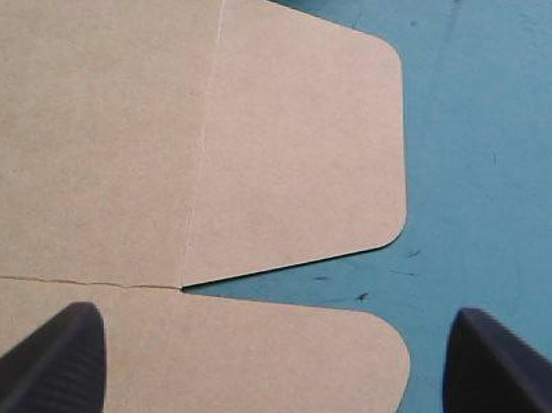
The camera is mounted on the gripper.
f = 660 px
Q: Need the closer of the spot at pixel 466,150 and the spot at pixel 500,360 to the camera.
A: spot at pixel 500,360
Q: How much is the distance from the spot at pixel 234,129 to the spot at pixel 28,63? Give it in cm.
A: 11.7
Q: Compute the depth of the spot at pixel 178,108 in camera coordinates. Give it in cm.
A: 33.4
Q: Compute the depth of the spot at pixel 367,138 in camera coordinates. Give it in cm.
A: 33.0
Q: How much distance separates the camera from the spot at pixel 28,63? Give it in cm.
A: 34.6
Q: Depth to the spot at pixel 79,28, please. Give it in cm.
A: 36.2
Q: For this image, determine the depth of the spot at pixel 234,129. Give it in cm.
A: 32.9
